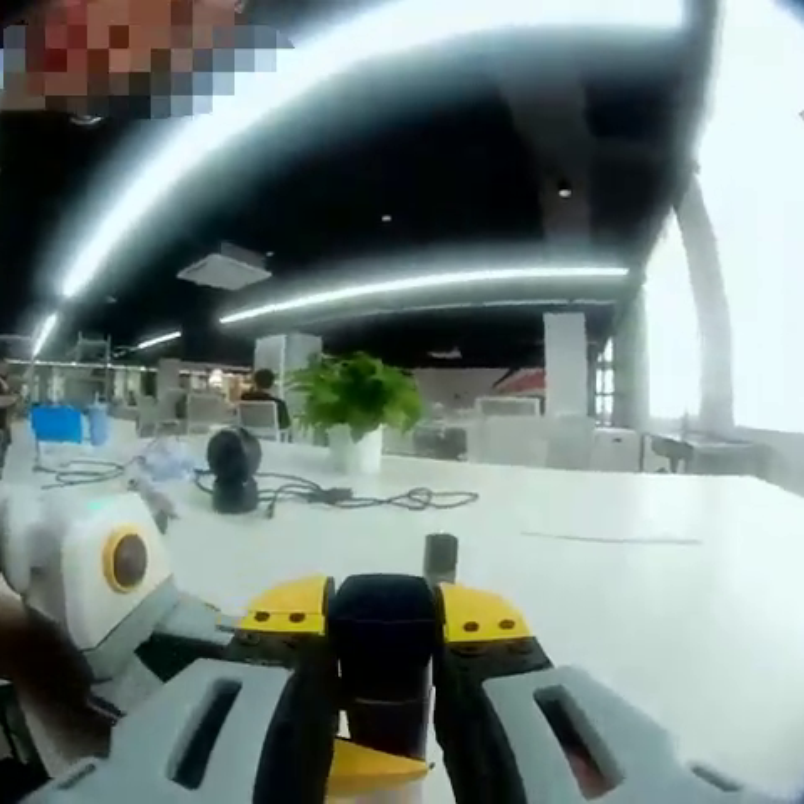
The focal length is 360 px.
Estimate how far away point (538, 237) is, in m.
2.959
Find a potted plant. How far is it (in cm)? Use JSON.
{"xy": [354, 397], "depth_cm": 87.2}
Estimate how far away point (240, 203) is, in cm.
246.4
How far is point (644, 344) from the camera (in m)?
3.339
